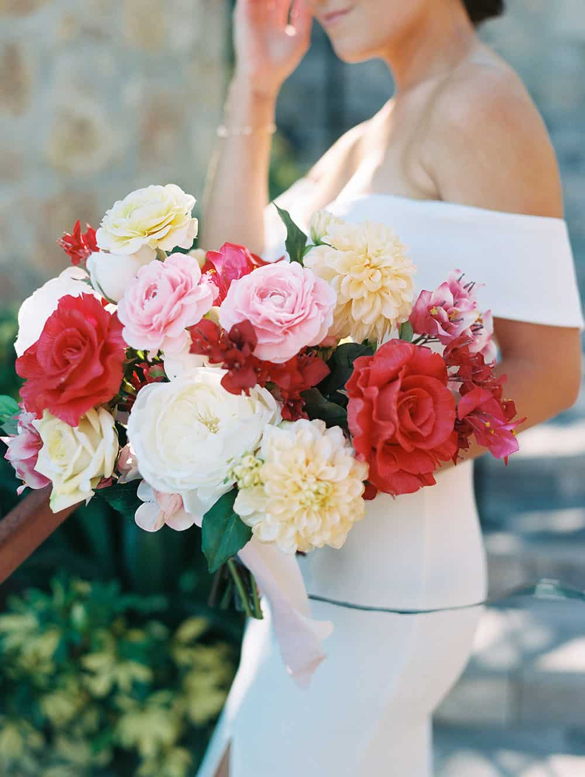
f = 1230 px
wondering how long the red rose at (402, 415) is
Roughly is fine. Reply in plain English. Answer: The longest side of the red rose at (402, 415) is approximately 129 millimeters.
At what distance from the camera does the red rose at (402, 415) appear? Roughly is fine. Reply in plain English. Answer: The depth of the red rose at (402, 415) is 1033 millimeters.
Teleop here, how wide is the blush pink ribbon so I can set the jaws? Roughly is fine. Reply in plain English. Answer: The span of the blush pink ribbon from edge to edge is 40 millimeters.
